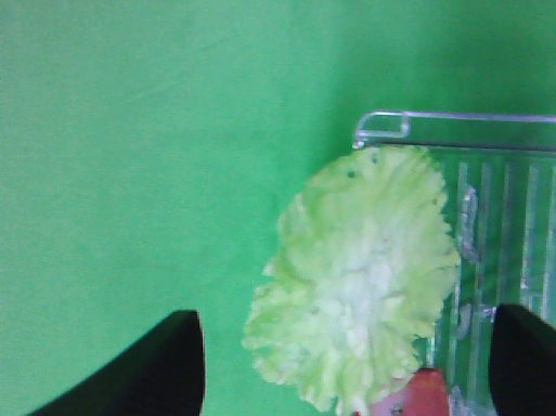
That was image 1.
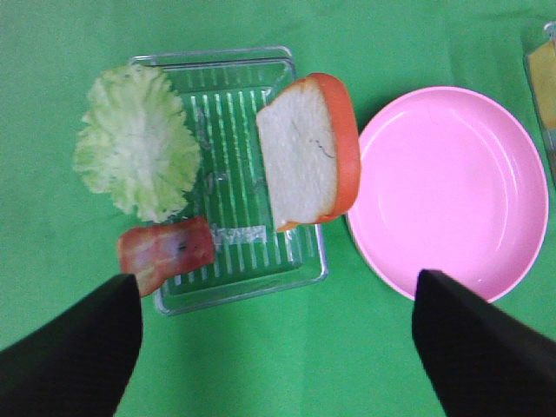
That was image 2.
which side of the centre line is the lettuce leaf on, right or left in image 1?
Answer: Right
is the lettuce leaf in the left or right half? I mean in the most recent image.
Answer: Left
